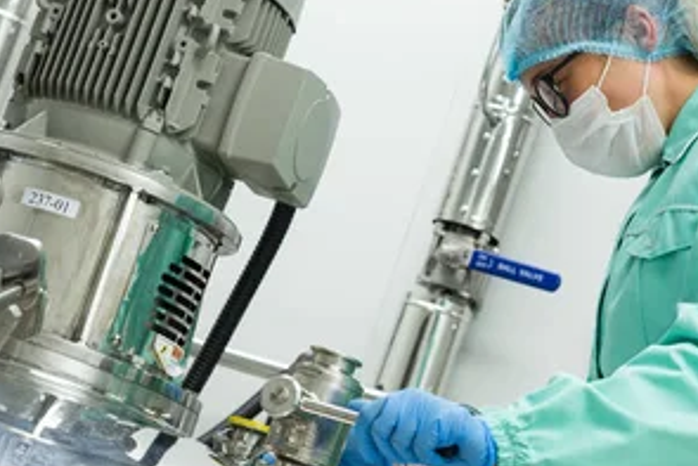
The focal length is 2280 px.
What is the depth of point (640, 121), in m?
2.56
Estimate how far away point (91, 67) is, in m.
2.65
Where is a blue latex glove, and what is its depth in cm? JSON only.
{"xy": [412, 441], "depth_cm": 224.4}
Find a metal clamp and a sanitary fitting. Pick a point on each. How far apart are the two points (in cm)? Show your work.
Metal clamp: at (301, 403), depth: about 227.0 cm
Sanitary fitting: at (301, 443), depth: about 231.9 cm
Offset across the image: about 4.2 cm
Depth offset = 231.9 - 227.0 = 4.9 cm
Distance = sqrt(offset across the image^2 + depth offset^2) = sqrt(4.2^2 + 4.9^2) = 6.5 cm
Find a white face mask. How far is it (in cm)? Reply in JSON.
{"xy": [611, 133], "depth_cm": 257.3}
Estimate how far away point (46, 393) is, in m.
2.48
